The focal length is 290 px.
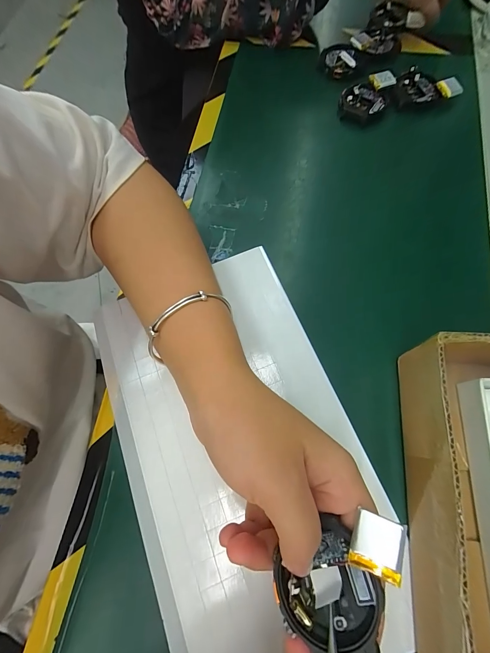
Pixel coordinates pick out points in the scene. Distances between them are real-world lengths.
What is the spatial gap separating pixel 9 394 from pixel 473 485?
0.321 m

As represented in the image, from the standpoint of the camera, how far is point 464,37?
0.355 m

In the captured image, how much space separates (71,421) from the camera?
283mm

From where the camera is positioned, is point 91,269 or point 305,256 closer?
point 91,269

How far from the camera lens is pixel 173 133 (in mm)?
566

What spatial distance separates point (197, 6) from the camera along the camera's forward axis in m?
0.332

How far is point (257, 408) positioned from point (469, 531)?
174 millimetres

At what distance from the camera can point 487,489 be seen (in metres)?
0.192

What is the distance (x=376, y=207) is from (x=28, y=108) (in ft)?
1.635

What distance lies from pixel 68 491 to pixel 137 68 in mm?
661

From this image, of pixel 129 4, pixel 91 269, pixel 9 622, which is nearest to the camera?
pixel 91 269

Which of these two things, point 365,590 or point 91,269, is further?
point 91,269

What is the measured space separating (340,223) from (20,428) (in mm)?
538

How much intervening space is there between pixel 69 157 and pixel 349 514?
264 mm

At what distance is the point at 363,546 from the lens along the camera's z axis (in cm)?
13.2

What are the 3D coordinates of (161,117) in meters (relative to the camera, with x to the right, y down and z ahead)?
(-0.162, -0.403, 0.565)

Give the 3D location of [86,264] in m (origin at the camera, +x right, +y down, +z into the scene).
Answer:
(-0.135, -0.053, 0.249)

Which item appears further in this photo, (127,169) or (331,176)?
(331,176)

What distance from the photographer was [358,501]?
14.3cm

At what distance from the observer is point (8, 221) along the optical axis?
0.585ft

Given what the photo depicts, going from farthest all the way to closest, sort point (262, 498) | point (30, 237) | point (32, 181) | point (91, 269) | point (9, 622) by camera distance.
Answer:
point (9, 622), point (91, 269), point (30, 237), point (32, 181), point (262, 498)

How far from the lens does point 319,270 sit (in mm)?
639

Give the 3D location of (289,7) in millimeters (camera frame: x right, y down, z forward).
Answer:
(49, -353, 324)
